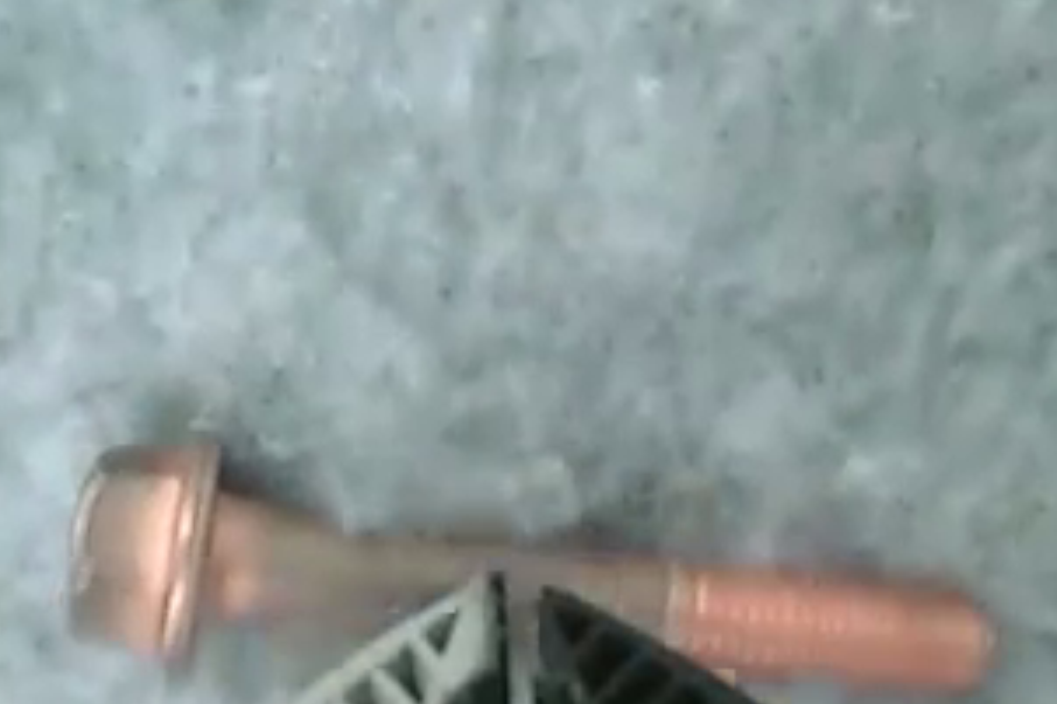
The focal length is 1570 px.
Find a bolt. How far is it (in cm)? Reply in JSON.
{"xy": [771, 618], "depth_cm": 13.0}
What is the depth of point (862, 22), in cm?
12.5
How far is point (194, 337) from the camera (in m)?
0.128
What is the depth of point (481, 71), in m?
0.124
